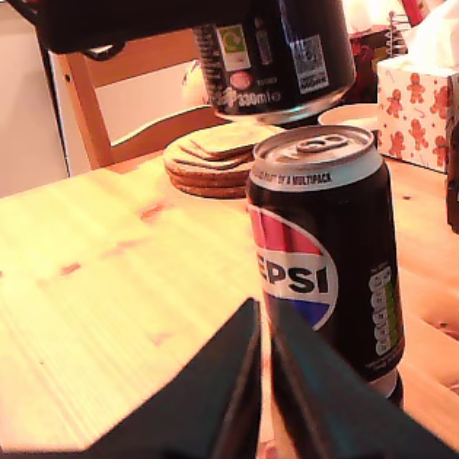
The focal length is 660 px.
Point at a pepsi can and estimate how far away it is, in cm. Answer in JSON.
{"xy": [321, 212], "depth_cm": 26.9}
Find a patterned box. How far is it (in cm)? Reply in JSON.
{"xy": [424, 99], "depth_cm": 79.2}
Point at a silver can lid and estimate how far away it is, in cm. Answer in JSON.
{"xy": [318, 158], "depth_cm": 27.3}
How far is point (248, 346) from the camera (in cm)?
10.7
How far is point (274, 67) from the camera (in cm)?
26.1
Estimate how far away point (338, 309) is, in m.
0.285
